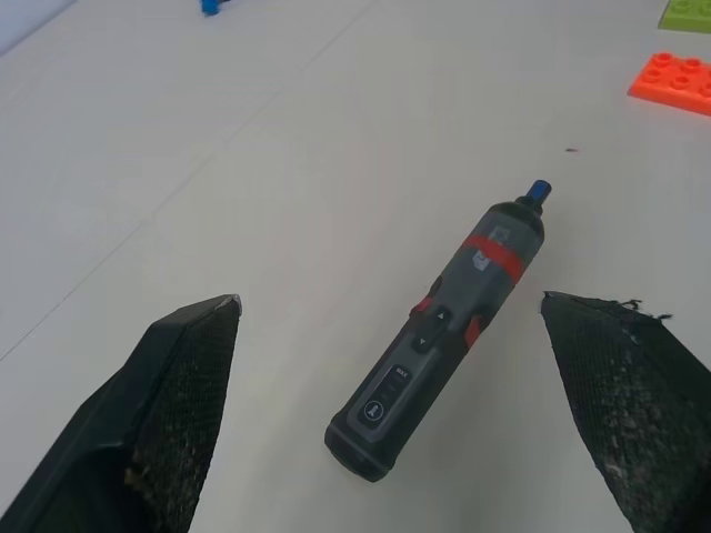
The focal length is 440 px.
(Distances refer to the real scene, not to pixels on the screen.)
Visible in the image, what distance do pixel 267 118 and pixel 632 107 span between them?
0.831 feet

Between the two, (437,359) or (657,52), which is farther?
(657,52)

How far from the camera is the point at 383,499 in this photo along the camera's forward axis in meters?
0.177

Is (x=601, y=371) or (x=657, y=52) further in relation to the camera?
(x=657, y=52)

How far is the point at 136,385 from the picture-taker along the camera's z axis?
6.2cm

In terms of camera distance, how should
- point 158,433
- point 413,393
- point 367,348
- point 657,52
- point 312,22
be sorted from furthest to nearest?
1. point 312,22
2. point 657,52
3. point 367,348
4. point 413,393
5. point 158,433

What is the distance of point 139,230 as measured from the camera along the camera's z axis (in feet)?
1.018

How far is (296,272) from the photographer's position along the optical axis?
25.8 cm

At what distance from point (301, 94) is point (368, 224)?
0.511 feet

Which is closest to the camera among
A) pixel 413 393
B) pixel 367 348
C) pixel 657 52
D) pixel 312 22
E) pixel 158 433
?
pixel 158 433

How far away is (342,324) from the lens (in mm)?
233

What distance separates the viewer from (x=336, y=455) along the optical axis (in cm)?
17.4

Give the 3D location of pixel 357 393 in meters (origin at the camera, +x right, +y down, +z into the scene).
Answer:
(0.000, 0.052, 0.181)

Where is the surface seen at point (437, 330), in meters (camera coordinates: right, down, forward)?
(0.033, 0.026, 0.180)

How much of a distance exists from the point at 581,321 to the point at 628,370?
1.6 centimetres

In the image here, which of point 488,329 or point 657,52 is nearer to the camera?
point 488,329

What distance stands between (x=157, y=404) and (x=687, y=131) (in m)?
0.301

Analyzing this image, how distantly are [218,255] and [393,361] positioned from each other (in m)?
0.152

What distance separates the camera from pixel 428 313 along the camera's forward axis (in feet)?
0.611

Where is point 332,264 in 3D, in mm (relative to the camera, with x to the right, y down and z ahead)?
(-13, -2, 255)

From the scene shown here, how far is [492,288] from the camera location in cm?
18.6

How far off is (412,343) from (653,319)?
0.368 ft

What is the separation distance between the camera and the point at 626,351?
72 mm
